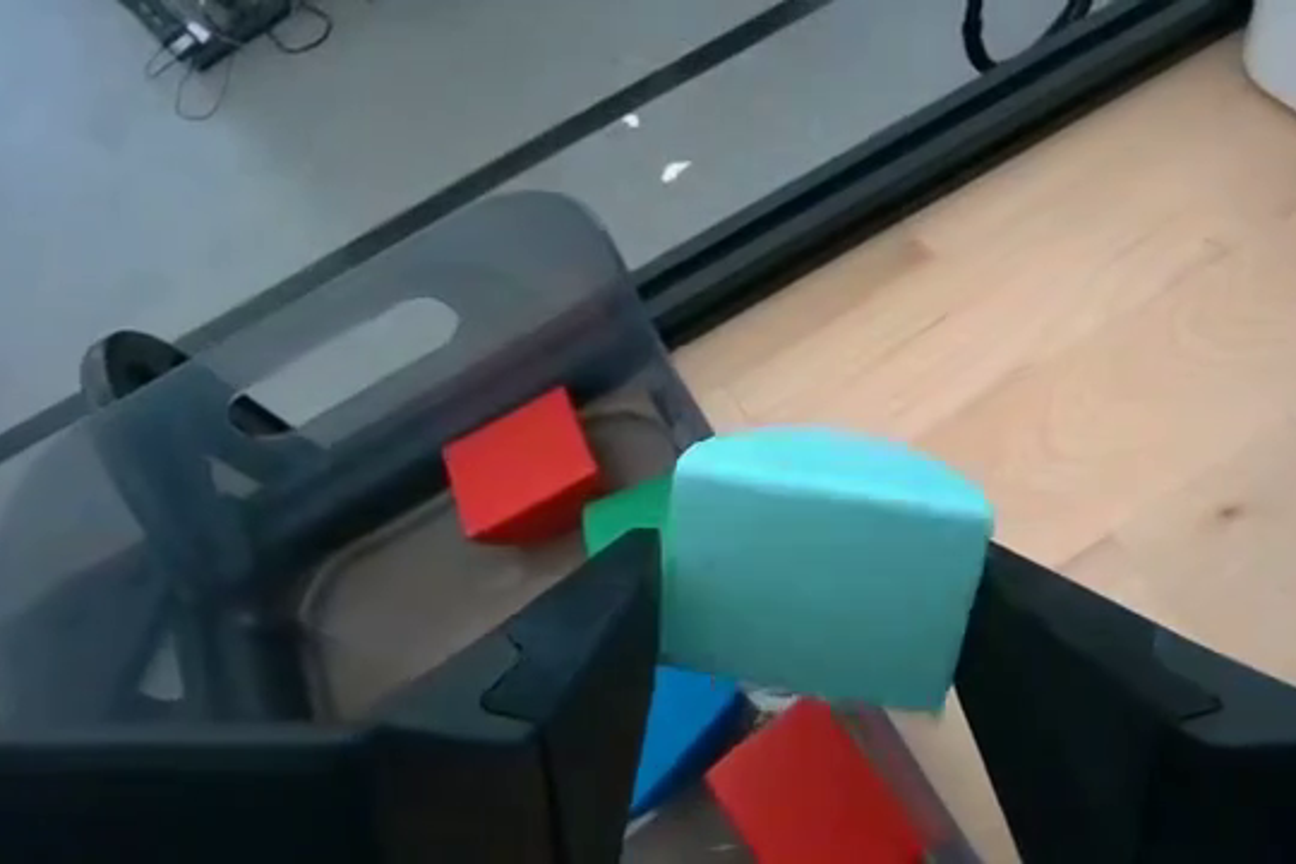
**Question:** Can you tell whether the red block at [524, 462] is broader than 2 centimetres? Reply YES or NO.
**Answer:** YES.

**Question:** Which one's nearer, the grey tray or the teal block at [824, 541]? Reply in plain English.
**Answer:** That would be the teal block.

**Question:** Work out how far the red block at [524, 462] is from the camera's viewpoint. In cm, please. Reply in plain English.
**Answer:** 20.7 centimetres.

